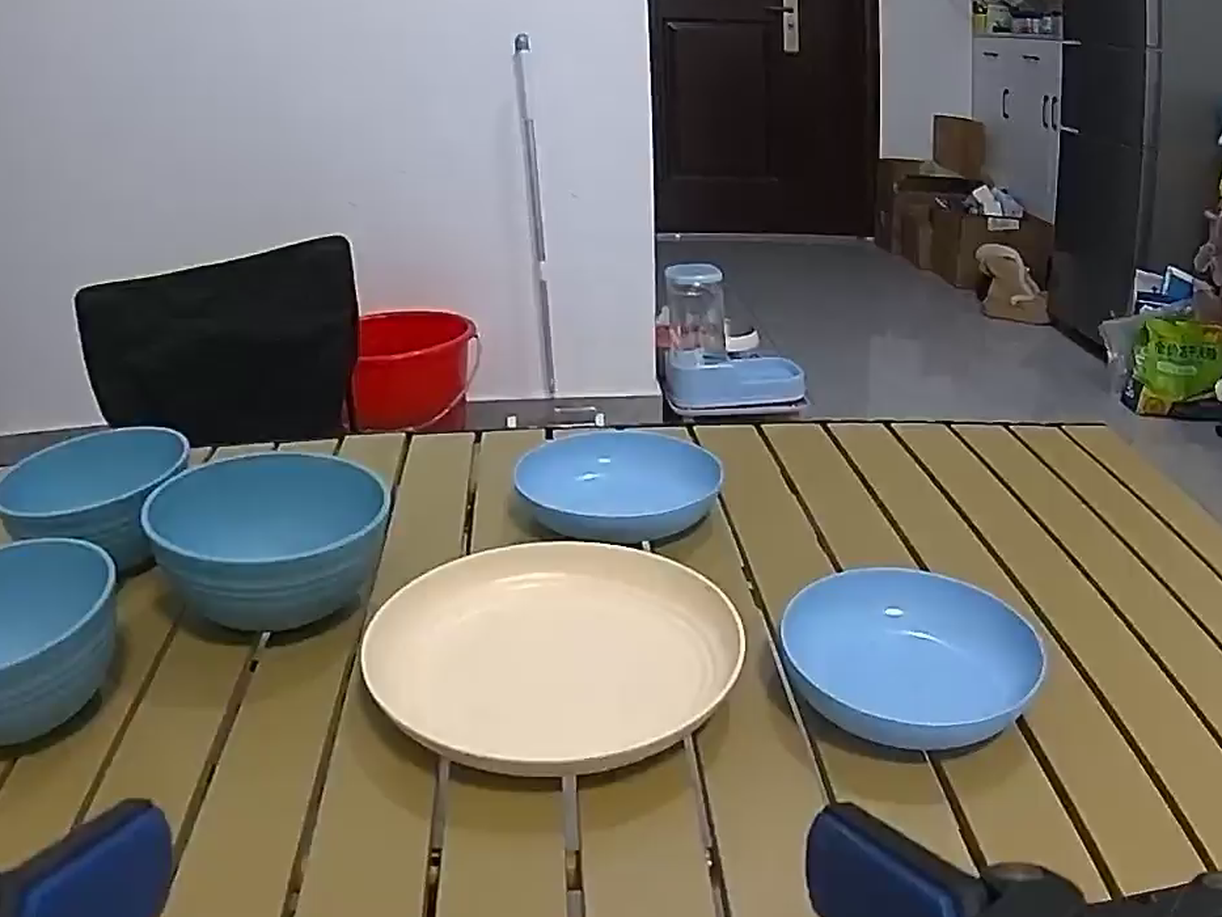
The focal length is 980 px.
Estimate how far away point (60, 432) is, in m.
2.12
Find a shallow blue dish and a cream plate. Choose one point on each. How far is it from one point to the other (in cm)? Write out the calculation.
Shallow blue dish: pixel (912, 658), depth ≈ 48.9 cm
Cream plate: pixel (554, 654), depth ≈ 51.4 cm
Difference in the image plane ≈ 19.3 cm
Depth difference = 51.4 − 48.9 = 2.5 cm
Total distance = √(difference in the image plane² + depth difference²) = √(19.3² + 2.5²) = 19.5 cm
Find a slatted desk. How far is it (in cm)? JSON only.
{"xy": [1079, 579], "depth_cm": 55.7}
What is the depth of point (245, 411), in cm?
120.4
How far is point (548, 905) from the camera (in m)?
0.38
